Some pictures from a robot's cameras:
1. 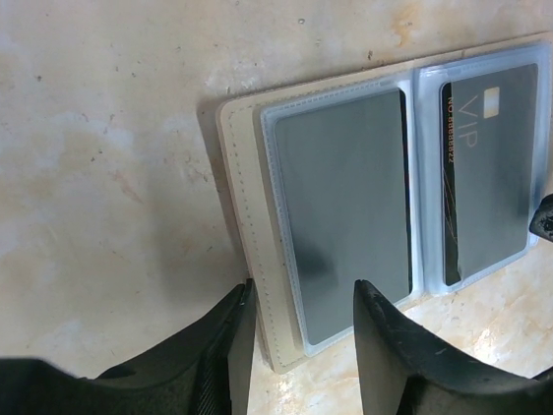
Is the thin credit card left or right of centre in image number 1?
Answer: Right
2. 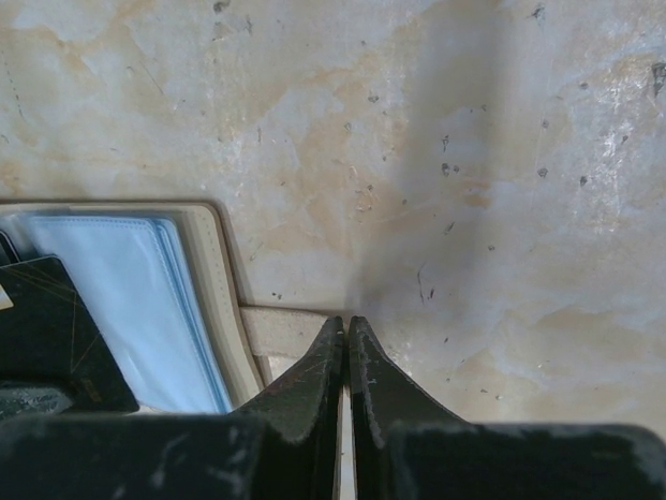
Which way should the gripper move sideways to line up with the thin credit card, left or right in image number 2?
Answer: Left
